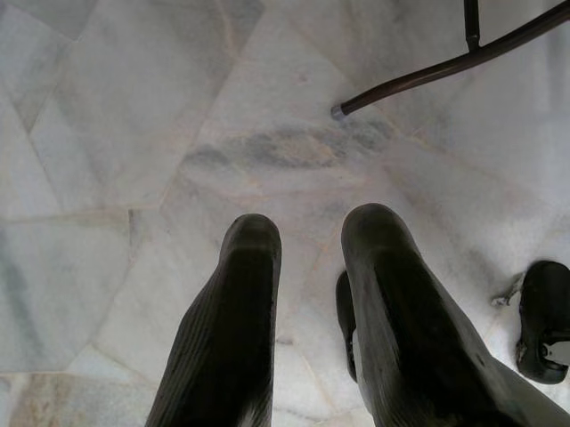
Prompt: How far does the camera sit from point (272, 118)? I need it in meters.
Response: about 0.643 meters

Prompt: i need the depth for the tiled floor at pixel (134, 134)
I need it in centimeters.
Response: about 67.8 centimeters

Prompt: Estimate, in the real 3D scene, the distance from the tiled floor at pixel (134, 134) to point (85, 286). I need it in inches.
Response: about 11.9 inches

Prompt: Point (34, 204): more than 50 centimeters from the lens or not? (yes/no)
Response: yes

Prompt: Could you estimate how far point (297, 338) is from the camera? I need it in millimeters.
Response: about 617 millimeters

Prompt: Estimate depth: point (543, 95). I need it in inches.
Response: about 23.0 inches

